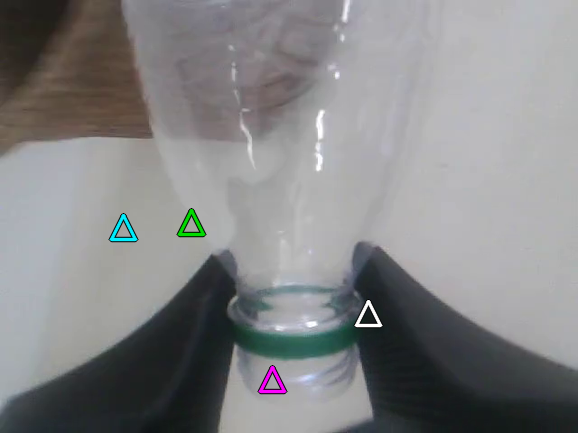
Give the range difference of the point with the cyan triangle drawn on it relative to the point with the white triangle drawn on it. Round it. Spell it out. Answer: Forty centimetres
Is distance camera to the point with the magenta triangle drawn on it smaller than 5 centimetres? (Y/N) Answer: N
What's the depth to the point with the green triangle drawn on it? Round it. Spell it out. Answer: Forty-six centimetres
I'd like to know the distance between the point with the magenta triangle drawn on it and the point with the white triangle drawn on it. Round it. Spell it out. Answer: Three centimetres
